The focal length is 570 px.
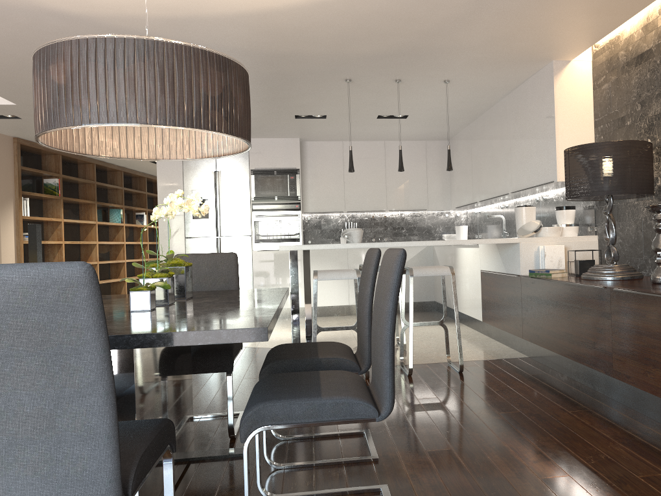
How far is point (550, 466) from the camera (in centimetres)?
238

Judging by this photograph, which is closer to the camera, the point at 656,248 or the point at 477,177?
the point at 656,248

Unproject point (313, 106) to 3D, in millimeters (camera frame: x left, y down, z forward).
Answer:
(179, -1531, 6218)

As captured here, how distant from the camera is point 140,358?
2.03 meters

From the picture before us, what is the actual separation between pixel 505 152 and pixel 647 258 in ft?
7.49

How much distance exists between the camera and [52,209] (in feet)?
28.4

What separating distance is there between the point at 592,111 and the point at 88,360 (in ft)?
15.0

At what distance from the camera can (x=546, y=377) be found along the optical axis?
391 centimetres

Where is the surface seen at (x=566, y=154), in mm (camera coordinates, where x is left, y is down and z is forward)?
(-1673, -663, 3889)

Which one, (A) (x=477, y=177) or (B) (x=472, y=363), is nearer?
(B) (x=472, y=363)

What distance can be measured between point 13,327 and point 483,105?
5742 mm

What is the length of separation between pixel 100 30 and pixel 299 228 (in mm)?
4282

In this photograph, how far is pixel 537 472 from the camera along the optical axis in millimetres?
2324

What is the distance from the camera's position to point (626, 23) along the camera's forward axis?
411 cm

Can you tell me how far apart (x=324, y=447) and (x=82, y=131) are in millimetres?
1763

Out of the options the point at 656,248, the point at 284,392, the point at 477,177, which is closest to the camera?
the point at 284,392

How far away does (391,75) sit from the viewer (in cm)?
509

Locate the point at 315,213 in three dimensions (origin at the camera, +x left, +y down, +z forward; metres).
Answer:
(0.20, -0.50, 8.38)

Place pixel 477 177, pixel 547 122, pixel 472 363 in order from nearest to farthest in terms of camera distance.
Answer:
pixel 472 363 → pixel 547 122 → pixel 477 177

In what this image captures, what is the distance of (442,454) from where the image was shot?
8.54 feet

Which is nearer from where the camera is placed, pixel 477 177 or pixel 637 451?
pixel 637 451

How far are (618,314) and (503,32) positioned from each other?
2.20 m

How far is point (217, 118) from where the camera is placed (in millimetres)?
2165
